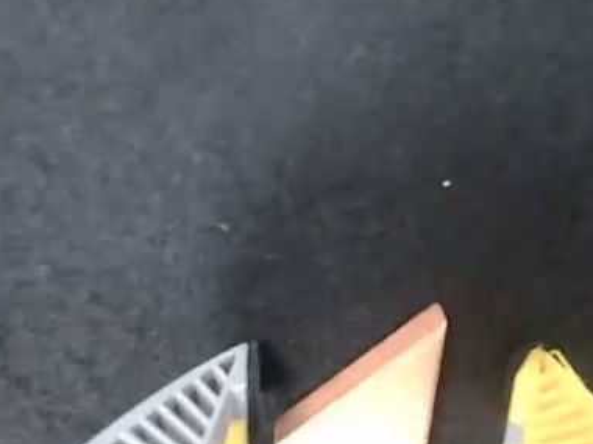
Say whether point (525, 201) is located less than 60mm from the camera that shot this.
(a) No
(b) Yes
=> a
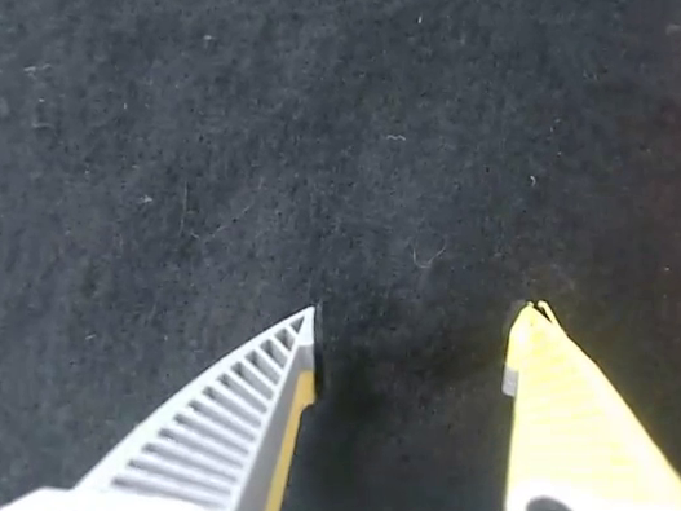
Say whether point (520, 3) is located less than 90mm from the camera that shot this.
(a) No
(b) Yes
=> a
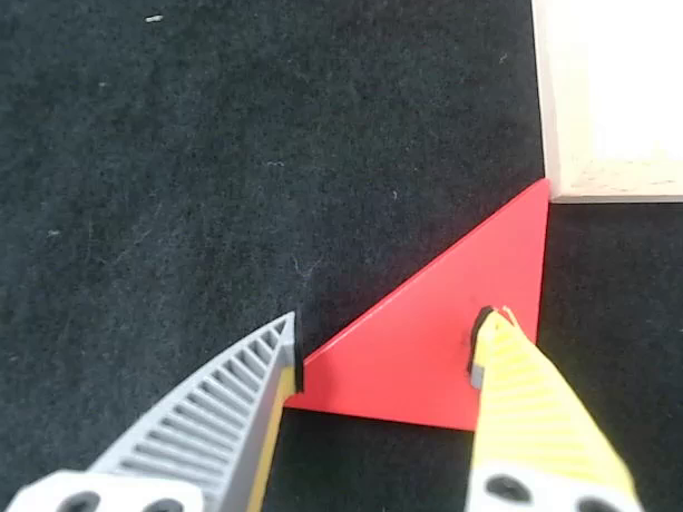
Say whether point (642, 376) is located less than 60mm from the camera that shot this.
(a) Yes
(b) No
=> b
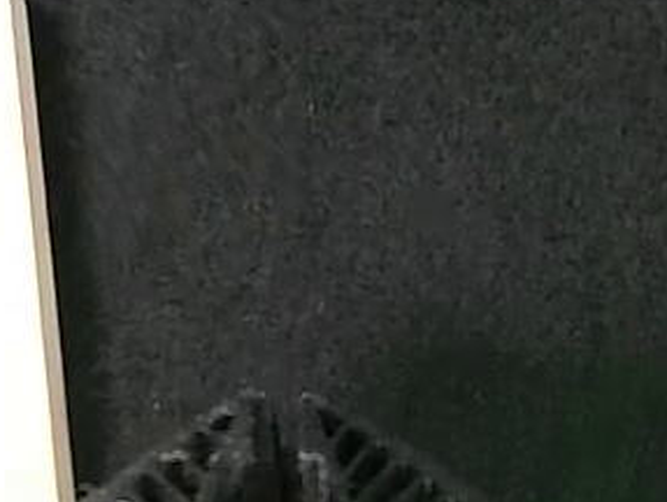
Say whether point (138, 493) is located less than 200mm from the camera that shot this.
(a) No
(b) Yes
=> b
